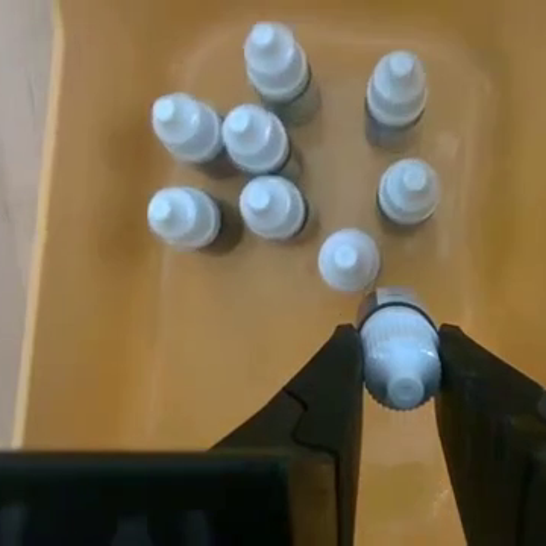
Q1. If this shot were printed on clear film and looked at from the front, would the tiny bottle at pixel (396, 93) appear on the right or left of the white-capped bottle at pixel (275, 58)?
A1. right

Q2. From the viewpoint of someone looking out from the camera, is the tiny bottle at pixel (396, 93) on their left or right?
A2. right

